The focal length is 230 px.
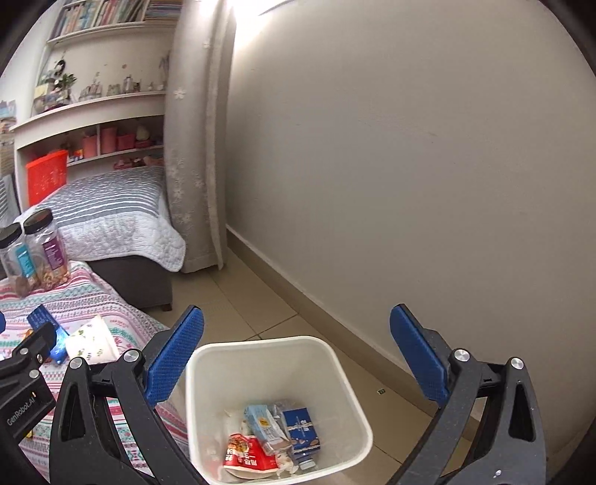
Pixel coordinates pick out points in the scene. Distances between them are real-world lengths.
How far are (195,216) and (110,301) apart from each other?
439 millimetres

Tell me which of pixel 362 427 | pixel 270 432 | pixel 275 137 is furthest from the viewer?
pixel 275 137

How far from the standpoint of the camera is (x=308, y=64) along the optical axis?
19.21 inches

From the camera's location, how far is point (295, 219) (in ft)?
2.240

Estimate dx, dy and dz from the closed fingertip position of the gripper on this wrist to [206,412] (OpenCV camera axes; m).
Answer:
(-0.146, 0.229, 0.138)

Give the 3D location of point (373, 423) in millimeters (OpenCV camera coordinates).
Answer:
(188, 450, 423)

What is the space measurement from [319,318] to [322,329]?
41 millimetres

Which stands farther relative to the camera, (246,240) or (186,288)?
(246,240)

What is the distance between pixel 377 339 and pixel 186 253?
2.208 ft

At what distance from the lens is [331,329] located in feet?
2.128

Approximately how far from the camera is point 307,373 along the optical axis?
369mm

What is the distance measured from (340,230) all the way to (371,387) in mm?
441

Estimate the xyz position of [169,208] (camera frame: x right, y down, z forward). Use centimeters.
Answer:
(-43.4, -11.8, 67.9)

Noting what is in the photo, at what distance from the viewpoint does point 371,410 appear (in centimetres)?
45.8

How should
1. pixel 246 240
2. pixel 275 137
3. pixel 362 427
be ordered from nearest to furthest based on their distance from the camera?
1. pixel 362 427
2. pixel 275 137
3. pixel 246 240

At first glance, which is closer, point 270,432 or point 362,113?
point 270,432

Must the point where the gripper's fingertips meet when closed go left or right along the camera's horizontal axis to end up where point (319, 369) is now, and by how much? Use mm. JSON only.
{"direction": "right", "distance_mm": 34}

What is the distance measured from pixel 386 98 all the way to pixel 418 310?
0.457 m

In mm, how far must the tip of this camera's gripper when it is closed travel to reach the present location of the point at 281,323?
620

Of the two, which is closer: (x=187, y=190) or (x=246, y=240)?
(x=187, y=190)

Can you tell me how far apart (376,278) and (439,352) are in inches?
18.50

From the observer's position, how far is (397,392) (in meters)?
0.497

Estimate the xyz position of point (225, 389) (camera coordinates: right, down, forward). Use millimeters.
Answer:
(-139, 275, 355)

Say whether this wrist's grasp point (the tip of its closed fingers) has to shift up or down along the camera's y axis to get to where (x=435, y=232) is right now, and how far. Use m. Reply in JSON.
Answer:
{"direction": "up", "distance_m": 0.059}

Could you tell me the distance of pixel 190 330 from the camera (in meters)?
0.091

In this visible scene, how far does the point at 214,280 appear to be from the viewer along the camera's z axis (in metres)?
0.839

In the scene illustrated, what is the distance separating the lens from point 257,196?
2.647 feet
